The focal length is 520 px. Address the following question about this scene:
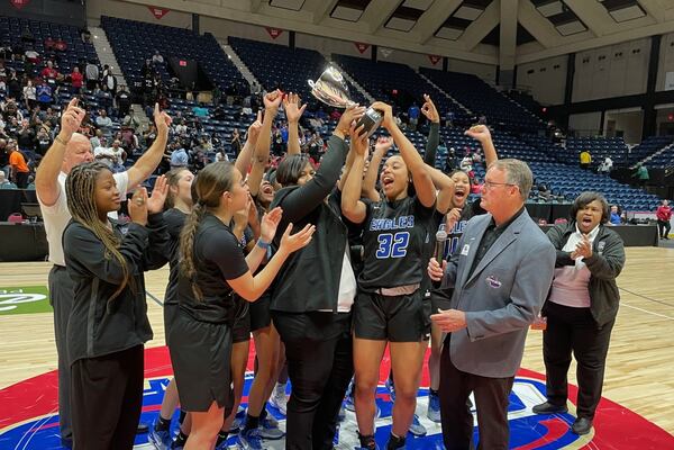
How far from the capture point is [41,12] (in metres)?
17.0

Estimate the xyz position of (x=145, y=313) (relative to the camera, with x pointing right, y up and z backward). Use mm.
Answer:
(-830, -382, -2250)

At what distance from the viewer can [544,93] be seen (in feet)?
86.1

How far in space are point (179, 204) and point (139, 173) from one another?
1.14 ft

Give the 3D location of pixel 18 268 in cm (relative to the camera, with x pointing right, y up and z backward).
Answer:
(-456, -62, -743)

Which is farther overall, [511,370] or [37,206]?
[37,206]

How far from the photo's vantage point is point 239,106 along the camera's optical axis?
53.4ft

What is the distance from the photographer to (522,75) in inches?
1069

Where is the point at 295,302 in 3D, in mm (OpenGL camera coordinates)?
(-182, -342, -2307)

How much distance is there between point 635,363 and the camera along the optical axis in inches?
180

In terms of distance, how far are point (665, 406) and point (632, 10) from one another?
20.9 m

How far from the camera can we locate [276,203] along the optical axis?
92.2 inches

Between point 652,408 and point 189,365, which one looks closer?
point 189,365

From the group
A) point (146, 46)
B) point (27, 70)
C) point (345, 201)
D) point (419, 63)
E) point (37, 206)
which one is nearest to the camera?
point (345, 201)

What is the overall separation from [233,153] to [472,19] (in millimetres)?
15971

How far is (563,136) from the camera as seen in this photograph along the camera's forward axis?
23594 mm

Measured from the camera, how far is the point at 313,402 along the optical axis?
2.38 metres

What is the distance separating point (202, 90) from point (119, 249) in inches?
642

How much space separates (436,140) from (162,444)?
7.39 feet

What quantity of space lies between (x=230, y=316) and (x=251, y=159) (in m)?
1.23

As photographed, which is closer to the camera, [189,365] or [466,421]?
[189,365]

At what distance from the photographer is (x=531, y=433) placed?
320 cm

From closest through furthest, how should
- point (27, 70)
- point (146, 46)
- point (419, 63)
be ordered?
point (27, 70)
point (146, 46)
point (419, 63)
